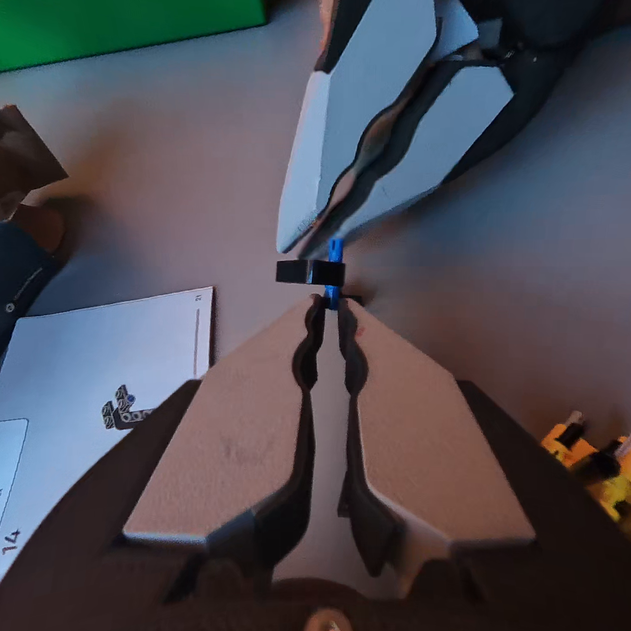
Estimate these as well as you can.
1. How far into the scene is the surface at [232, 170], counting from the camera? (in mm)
roughly 246 millimetres
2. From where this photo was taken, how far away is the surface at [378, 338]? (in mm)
roughly 109 millimetres
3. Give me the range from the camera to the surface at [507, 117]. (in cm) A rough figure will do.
roughly 16 centimetres
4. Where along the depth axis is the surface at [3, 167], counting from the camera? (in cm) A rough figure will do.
roughly 24 centimetres
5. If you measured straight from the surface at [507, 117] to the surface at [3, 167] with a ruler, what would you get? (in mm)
roughly 248 millimetres
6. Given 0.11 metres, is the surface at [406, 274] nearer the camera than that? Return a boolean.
false
